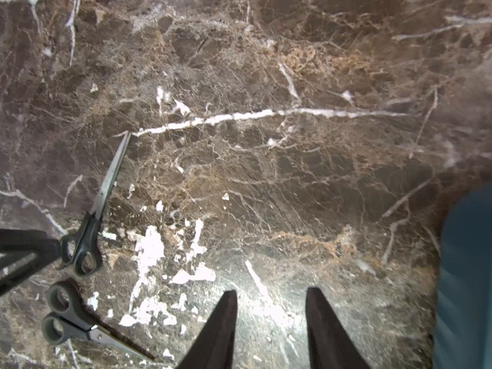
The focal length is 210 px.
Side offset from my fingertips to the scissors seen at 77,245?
Left by 20 centimetres.
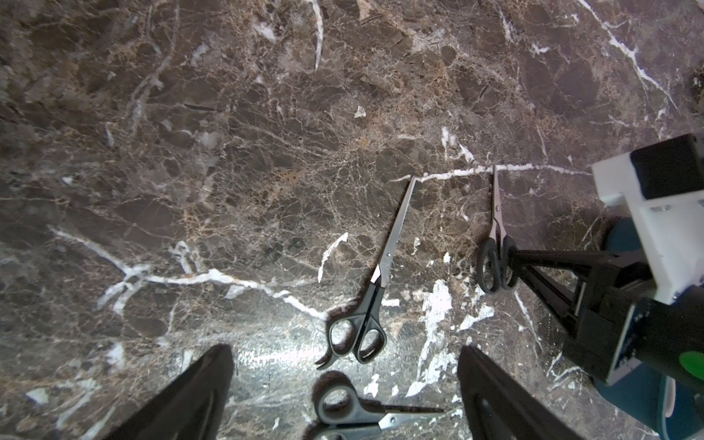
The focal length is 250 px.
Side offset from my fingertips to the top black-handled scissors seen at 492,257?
Right by 15 centimetres.
